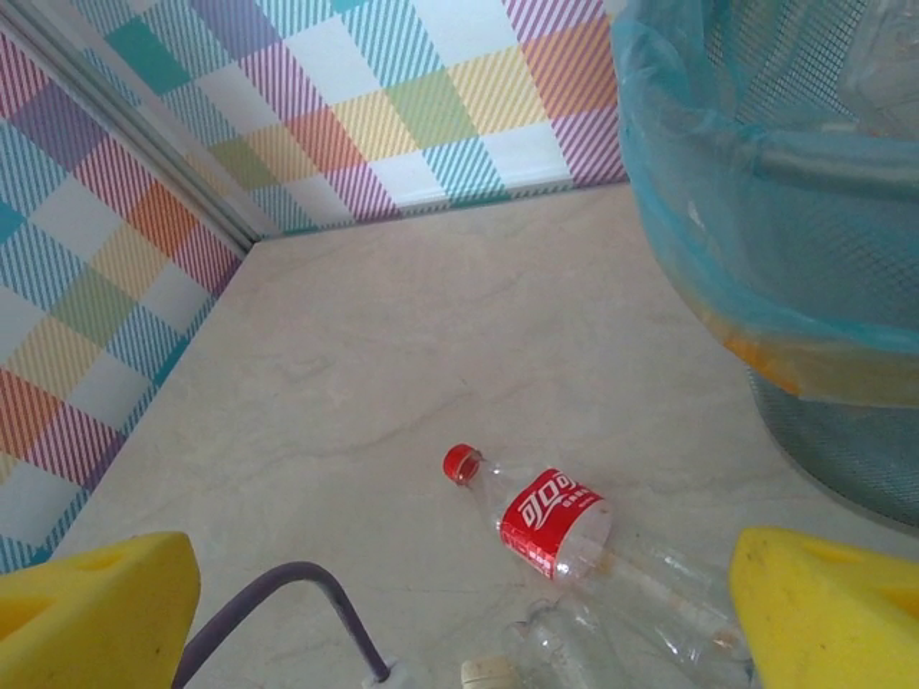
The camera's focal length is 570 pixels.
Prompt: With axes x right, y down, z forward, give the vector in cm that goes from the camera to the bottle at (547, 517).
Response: [6.1, 11.1, 36.4]

